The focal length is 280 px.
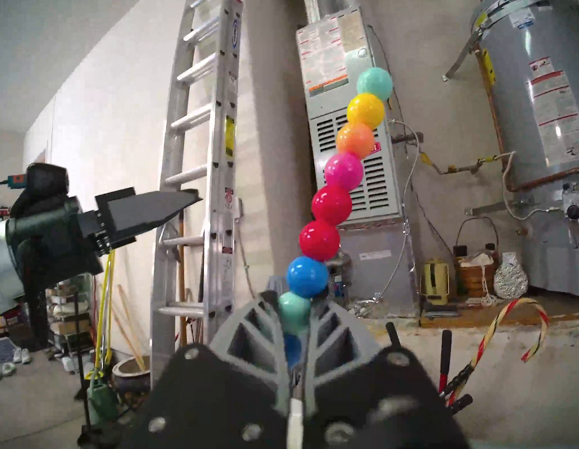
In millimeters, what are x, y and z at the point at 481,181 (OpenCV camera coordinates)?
(1164, -264, 1539)

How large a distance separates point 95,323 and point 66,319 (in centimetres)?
26.7

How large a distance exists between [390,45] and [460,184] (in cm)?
108.8

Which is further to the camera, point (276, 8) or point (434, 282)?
point (276, 8)

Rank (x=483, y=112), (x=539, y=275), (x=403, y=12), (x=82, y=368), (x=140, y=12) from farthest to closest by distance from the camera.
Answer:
(x=140, y=12) > (x=403, y=12) > (x=483, y=112) > (x=82, y=368) > (x=539, y=275)

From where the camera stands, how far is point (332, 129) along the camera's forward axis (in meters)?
1.231

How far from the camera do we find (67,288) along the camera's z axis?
7.237ft

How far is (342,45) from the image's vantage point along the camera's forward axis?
3.903ft

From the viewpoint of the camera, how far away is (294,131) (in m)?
1.797

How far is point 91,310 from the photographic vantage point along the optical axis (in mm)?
2303

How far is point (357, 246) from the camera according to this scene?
4.428 ft

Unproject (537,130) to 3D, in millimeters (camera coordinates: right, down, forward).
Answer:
(1050, -398, 978)

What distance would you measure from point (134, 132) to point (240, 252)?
1296mm

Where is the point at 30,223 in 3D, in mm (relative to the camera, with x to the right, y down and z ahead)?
(-223, -1, 204)

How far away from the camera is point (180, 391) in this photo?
6.9cm

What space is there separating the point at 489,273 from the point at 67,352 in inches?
129.34

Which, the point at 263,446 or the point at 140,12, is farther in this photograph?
the point at 140,12

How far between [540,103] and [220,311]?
1575 mm

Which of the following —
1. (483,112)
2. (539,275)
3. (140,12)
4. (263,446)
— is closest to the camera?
(263,446)

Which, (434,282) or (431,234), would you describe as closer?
(434,282)

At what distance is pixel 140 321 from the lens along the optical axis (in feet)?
6.356

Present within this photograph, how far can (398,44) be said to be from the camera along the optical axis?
176.0 cm

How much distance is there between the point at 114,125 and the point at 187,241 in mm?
1589
